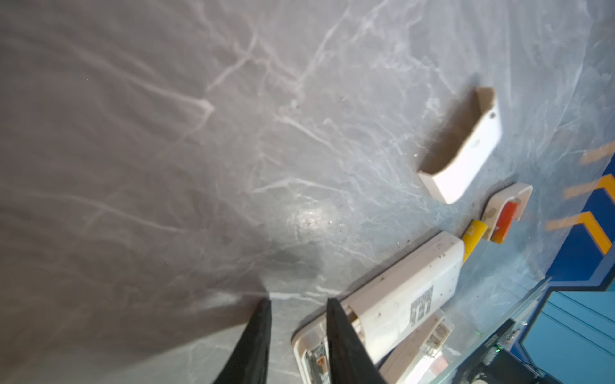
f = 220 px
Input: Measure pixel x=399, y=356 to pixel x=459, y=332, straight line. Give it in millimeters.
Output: 163 mm
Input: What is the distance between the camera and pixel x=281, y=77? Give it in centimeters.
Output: 7 cm
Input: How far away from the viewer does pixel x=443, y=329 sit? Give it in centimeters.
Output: 20 cm
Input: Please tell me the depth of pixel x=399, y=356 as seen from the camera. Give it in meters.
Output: 0.18 m
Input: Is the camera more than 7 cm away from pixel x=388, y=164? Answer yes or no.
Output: Yes
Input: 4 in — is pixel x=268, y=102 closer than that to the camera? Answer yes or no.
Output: Yes
